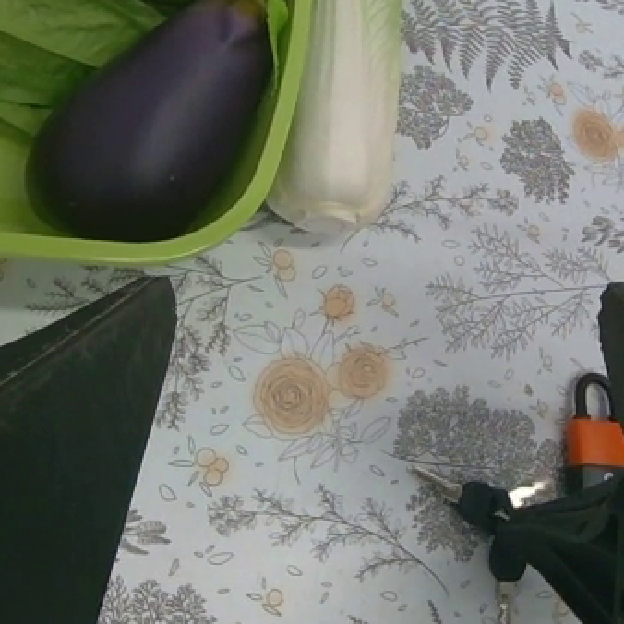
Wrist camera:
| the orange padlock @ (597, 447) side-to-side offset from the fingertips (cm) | 11.8 to the right |
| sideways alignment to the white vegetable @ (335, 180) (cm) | 2.6 to the left |
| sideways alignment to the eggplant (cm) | 10.9 to the left |
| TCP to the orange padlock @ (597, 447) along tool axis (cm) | 7.8 |
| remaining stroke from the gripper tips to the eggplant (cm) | 12.6 |
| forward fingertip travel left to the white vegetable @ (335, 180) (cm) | 14.9 |
